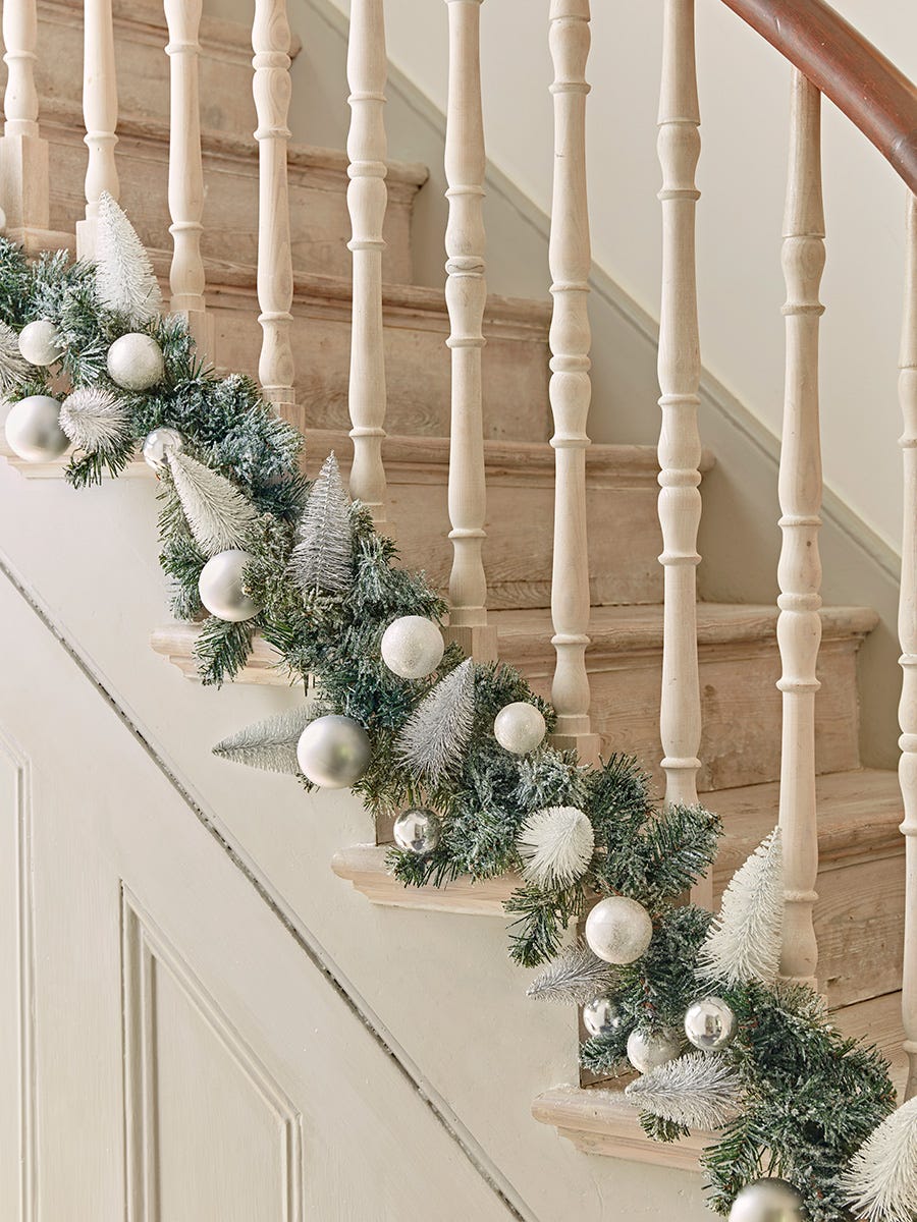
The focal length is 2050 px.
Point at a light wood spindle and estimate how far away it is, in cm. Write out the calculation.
Position in the image: (801, 528)
Endpoints: (795, 974), (801, 75)
Apparent size = sqrt((801 - 795)^2 + (974 - 75)^2) = 899 px
Real size ≈ 72.6 cm
Distance from the camera = focal length * real size / apparent size = 2050 * 72.6 / 899 = 165.6 cm
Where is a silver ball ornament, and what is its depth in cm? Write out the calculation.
Position in the image: (334, 752)
Endpoints: (324, 788), (342, 716)
Apparent size = sqrt((342 - 324)^2 + (788 - 716)^2) = 74 px
Real size ≈ 6.3 cm
Distance from the camera = focal length * real size / apparent size = 2050 * 6.3 / 74 = 174.5 cm
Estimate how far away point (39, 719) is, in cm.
213.4
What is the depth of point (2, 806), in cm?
221.1
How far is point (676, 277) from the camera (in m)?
1.692
